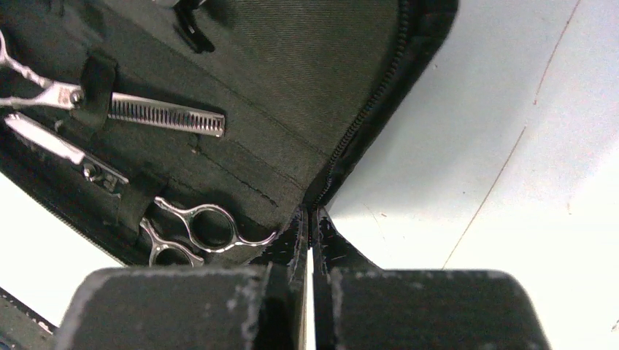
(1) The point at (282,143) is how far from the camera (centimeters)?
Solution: 14.6 centimeters
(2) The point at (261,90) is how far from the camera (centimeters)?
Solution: 14.1 centimeters
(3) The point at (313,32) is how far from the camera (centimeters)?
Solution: 12.7 centimeters
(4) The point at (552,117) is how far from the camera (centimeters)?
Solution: 11.3 centimeters
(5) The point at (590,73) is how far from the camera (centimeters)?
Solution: 10.6 centimeters
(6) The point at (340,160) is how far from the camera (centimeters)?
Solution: 14.0 centimeters
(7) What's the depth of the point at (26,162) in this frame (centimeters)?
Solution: 20.6 centimeters
